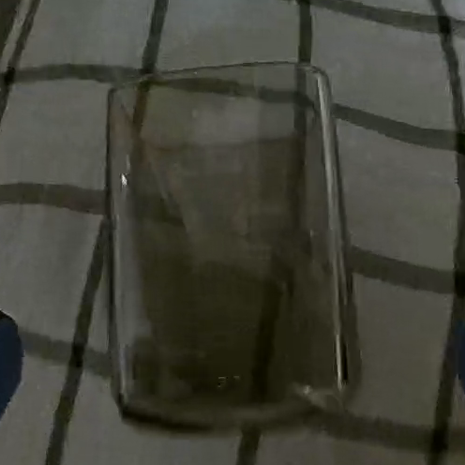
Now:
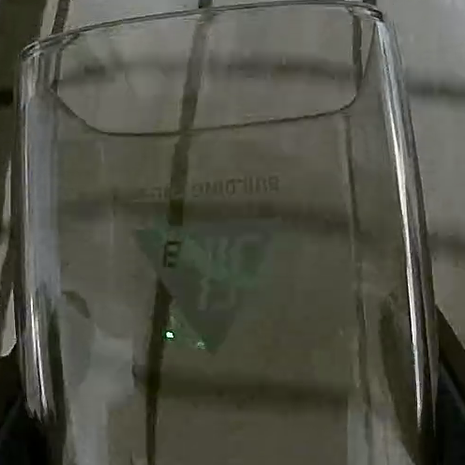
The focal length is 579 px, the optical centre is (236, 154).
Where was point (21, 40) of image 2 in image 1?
out of view
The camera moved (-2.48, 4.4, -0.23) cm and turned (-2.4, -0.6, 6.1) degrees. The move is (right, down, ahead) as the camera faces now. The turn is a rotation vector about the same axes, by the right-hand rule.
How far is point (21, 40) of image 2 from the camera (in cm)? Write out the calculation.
Match in image 1: out of view, so can't triangulate
Estimated depth ≈ 21.7 cm
